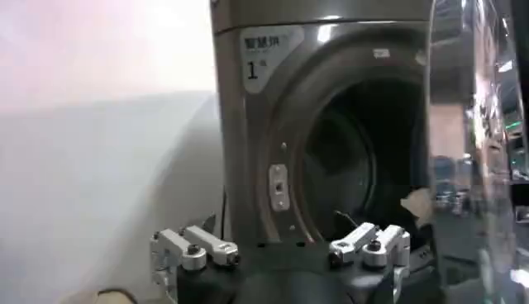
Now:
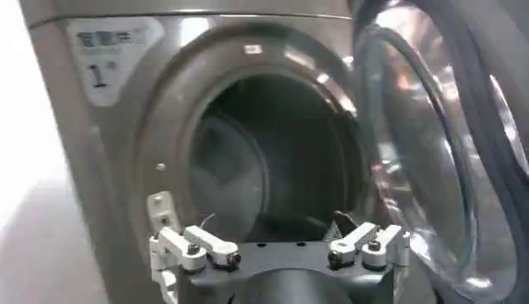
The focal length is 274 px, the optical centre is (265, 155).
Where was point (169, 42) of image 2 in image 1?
[307, 46]
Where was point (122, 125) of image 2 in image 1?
[263, 110]
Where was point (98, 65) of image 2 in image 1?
[254, 62]
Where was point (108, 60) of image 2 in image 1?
[261, 59]
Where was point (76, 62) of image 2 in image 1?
[241, 59]
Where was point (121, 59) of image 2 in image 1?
[270, 58]
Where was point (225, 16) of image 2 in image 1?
[361, 23]
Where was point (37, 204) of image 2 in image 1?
[185, 159]
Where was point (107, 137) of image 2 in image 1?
[251, 117]
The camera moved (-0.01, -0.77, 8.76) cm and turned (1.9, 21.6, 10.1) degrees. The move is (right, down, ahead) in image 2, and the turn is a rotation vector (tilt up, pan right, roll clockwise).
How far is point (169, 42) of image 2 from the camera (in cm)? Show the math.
In image 1: (307, 46)
Lens distortion: small
Corrected for the turn = (307, 46) rotated by (-1.9, -21.6, -10.1) degrees = (183, 57)
Shift in y = 57 - 42 = 15 px
Pixels from centre = 57 - 155 = -98 px
Depth = (focal length * move down - pixels from centre * move ahead) / shift = (274 * (-0.77) - (-98) * 8.76) / 15 = (-210.98 - (-858.48)) / 15 = 647.5 / 15 = 43.2 cm
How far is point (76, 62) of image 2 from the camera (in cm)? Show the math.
In image 1: (241, 59)
Lens distortion: small
Corrected for the turn = (241, 59) rotated by (-1.9, -21.6, -10.1) degrees = (111, 74)
Shift in x = 111 - 76 = 35 px
Pixels from centre = 111 - 265 = -154 px
Depth = (focal length * move right - pixels from centre * move ahead) / shift = (274 * (-0.01) - (-154) * 8.76) / 35 = (-2.74 - (-1349.04)) / 35 = 1346.3 / 35 = 38.5 cm
